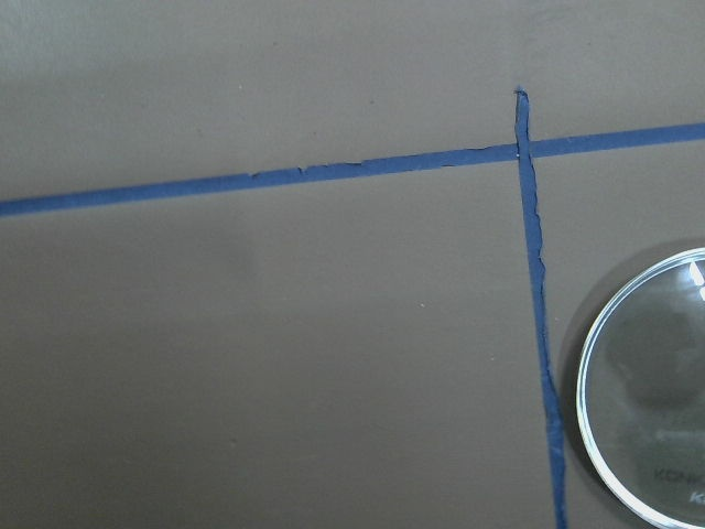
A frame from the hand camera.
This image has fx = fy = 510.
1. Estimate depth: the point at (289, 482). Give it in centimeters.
about 31.8 centimeters
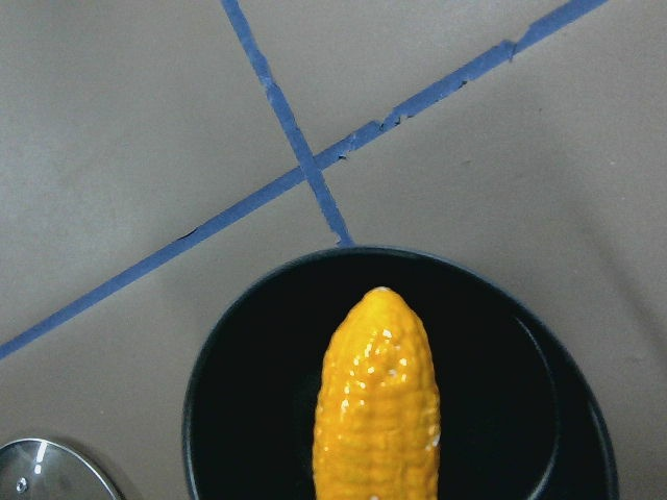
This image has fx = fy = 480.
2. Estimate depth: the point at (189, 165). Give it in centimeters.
about 32.5 centimeters
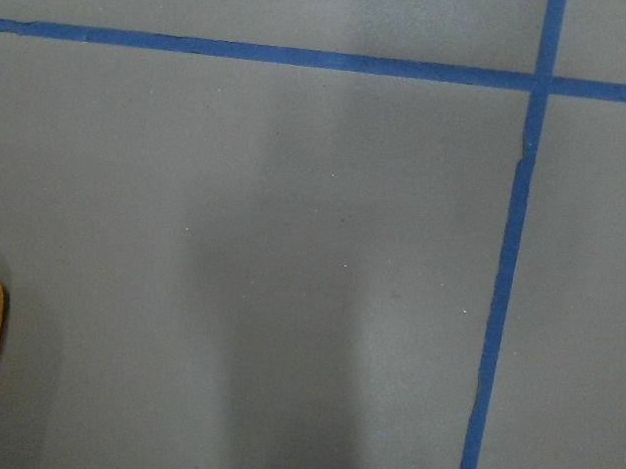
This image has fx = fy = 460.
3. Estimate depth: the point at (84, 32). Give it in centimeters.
about 30.5 centimeters
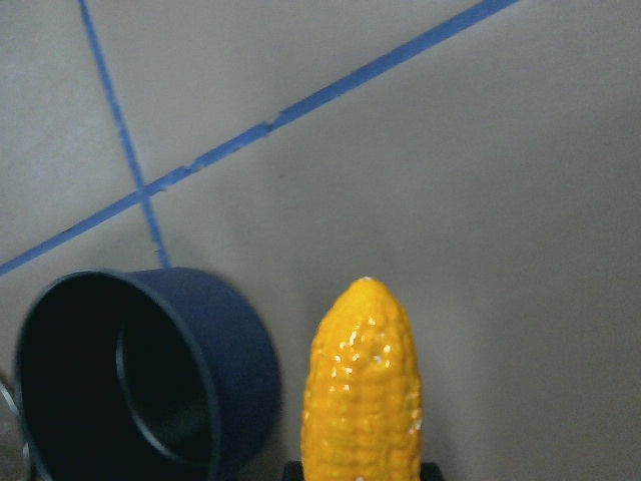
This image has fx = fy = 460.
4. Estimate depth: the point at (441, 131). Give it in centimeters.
about 28.7 centimeters
